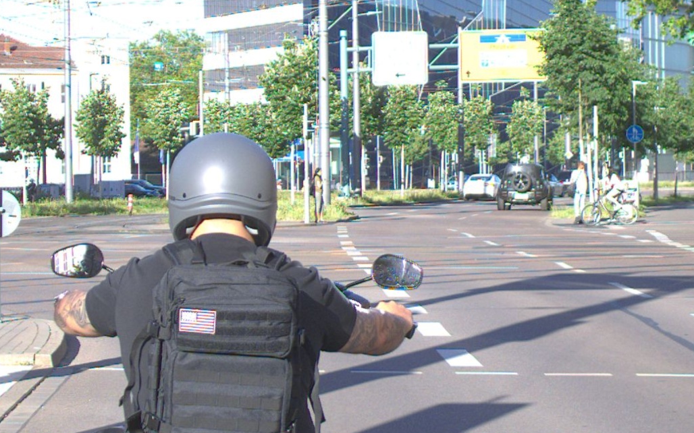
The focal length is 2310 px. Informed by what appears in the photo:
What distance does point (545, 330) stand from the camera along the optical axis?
21139 mm

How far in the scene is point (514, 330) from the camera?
21228mm

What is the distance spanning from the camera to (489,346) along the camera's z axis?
19.7m

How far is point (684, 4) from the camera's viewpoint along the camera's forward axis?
223ft

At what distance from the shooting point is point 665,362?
18.5 m

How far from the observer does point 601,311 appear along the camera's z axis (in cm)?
2403

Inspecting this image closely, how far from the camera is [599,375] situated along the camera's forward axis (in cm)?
1727

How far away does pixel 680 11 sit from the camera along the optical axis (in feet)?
229

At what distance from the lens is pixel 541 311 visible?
23954 millimetres
